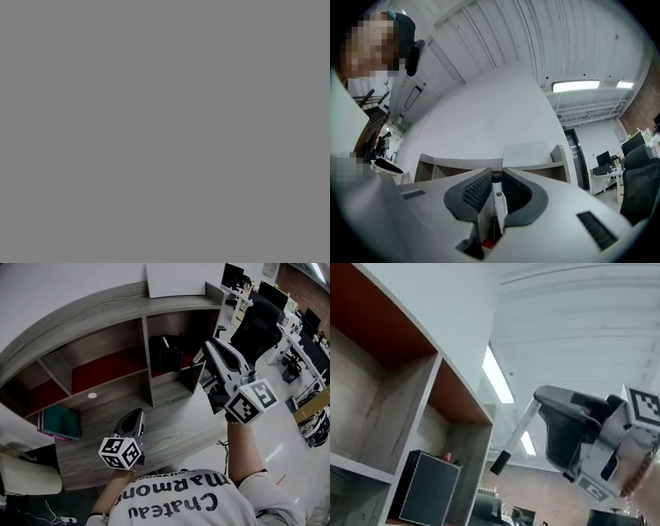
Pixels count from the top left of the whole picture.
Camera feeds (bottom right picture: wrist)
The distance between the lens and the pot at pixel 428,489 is 24.9 centimeters.
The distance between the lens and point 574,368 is 247.1 centimeters.
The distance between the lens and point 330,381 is 22.8 centimeters.
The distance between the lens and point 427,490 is 24.7 centimeters.
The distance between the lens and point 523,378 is 277.0 centimeters.
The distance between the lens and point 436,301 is 52.0 centimeters.
